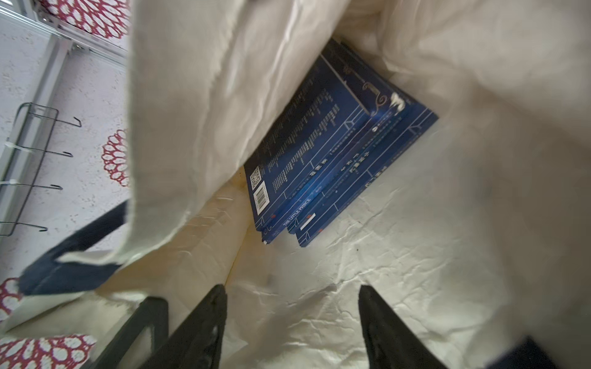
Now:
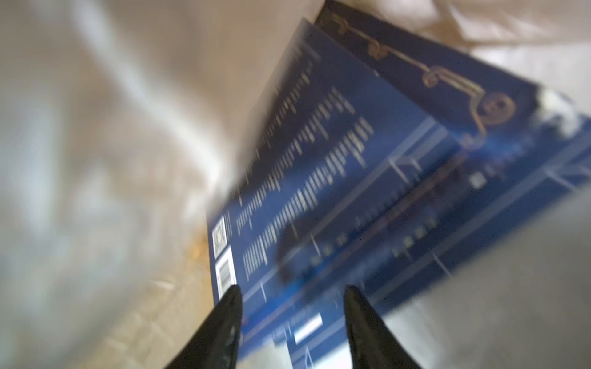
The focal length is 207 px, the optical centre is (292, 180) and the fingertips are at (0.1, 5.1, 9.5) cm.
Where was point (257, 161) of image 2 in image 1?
[281, 129]
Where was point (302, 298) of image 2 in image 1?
[305, 195]
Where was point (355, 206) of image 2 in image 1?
[329, 144]
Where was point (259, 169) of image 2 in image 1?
[282, 133]
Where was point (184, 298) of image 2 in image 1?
[237, 206]
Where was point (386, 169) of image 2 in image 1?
[342, 126]
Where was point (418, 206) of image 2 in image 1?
[355, 141]
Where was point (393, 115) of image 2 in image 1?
[347, 102]
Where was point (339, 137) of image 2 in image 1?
[325, 113]
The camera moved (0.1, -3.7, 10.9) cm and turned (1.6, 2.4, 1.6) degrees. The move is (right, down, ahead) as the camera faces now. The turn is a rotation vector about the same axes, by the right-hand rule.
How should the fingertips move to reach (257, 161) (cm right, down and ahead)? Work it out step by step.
Same point in image 1: (281, 129)
Lens distortion: small, but non-square pixels can throw off triangulation
Estimated depth: about 15.5 cm
Right of the camera = (x - centre x) * depth / focal length = (257 - 292) * 15.5 / 207 = -2.6 cm
Down from the camera = (y - centre y) * depth / focal length = (161 - 180) * 15.5 / 207 = -1.4 cm
From the fingertips = (right, down, depth) - fingertips = (-2.6, -1.4, 15.5) - (0.1, 5.1, 9.5) = (-2.7, -6.5, 6.0) cm
Between the fingers? no
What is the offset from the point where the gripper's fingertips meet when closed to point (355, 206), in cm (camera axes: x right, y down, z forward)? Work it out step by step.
Same point in image 1: (329, 144)
Lens distortion: small, but non-square pixels can throw off triangulation
Estimated depth: about 9.8 cm
Right of the camera = (x - centre x) * depth / focal length = (355 - 292) * 9.8 / 207 = 3.0 cm
Down from the camera = (y - centre y) * depth / focal length = (206 - 180) * 9.8 / 207 = 1.2 cm
From the fingertips = (right, down, depth) - fingertips = (3.0, 1.2, 9.8) - (0.1, 5.1, 9.5) = (2.9, -3.9, 0.3) cm
Between the fingers? no
